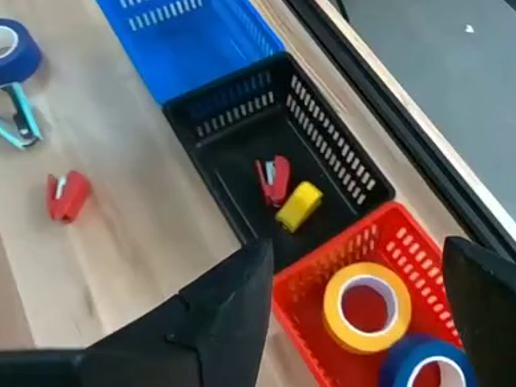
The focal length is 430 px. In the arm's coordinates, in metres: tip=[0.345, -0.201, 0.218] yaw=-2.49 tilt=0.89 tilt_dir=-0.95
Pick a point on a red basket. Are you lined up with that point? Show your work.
Red basket: pixel (317, 274)
Where the gripper would land, going straight down: (322, 365)
Gap right in the picture ≈ -0.006 m
Gap up in the picture ≈ 0.057 m
Picture right, in the arm's axes = (cos(yaw), sin(yaw)) = (cos(-2.49), sin(-2.49)) = (-0.795, -0.606)
Picture up, in the arm's axes = (-sin(yaw), cos(yaw)) = (0.606, -0.795)
Move = gap right * picture right + gap up * picture up = -0.006 * (-0.795, -0.606) + 0.057 * (0.606, -0.795) = (0.039, -0.042) m
Goal = tip + move = (0.345, -0.201) + (0.039, -0.042) = (0.384, -0.243) m
Distance to move = sqrt(0.039^2 + (-0.042)^2) = 0.057 m
Lined up (within 0.02 m)? 0.057 >= 0.02, so no
